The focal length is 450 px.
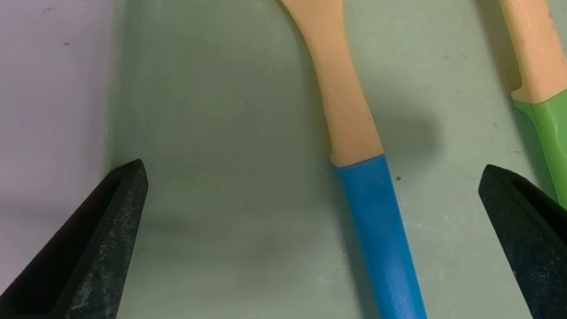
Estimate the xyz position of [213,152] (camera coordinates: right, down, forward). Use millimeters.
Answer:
(-21, -2, 134)

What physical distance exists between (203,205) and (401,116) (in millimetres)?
67

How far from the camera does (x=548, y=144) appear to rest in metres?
0.14

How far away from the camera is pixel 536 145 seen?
0.15 m

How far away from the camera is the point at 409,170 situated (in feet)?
0.47

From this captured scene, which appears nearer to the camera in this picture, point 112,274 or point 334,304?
point 112,274

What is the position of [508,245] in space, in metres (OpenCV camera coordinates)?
(0.056, 0.022, 0.111)

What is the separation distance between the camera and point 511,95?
5.64 inches

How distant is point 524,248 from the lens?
0.336ft

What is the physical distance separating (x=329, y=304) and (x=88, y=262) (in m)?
0.09

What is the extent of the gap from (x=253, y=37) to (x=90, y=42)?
4.5cm

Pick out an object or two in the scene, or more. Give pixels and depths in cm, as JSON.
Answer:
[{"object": "blue handle", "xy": [383, 264], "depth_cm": 13.2}]

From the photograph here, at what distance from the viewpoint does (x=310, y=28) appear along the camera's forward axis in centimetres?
12.6

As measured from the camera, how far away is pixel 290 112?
0.444 ft

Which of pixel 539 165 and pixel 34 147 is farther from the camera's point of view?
pixel 539 165

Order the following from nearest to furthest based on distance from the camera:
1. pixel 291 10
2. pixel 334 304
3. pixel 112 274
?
pixel 112 274 → pixel 291 10 → pixel 334 304

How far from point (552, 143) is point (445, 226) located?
4.1 centimetres

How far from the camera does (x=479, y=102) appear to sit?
145 millimetres
